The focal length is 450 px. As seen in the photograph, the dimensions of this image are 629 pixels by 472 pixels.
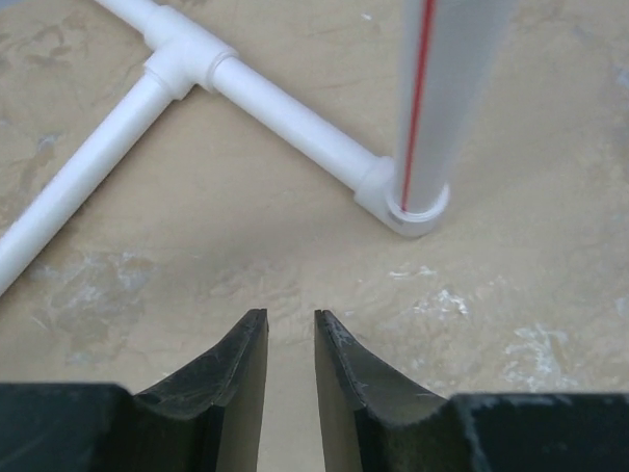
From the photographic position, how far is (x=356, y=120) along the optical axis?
1.012 feet

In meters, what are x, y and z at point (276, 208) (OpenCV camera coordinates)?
(-0.026, -0.018, 0.302)

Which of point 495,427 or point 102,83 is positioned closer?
point 495,427

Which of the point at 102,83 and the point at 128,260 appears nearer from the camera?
the point at 128,260

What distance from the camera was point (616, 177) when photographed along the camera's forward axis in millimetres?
278

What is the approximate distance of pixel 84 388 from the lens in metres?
0.033

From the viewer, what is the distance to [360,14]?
0.326 meters

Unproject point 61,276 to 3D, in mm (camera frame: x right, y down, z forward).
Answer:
(-181, 29, 313)

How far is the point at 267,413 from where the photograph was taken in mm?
274

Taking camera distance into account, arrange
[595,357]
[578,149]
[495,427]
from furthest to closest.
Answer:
[578,149]
[595,357]
[495,427]

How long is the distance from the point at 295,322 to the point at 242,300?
0.038 m

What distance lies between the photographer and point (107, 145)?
0.302m

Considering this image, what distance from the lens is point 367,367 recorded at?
0.308 ft

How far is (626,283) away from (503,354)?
0.264 ft

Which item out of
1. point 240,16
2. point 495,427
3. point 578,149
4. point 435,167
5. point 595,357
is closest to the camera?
point 495,427

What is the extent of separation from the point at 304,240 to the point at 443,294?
9.3 cm

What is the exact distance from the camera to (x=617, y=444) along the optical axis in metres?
0.032

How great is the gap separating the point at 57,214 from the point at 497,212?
0.286 meters

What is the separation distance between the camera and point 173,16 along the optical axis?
31.2cm

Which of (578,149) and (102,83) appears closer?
(578,149)

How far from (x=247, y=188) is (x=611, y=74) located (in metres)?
0.243

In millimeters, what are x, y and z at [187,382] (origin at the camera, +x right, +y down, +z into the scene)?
(-24, 27, 82)

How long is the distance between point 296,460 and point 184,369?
0.681 ft
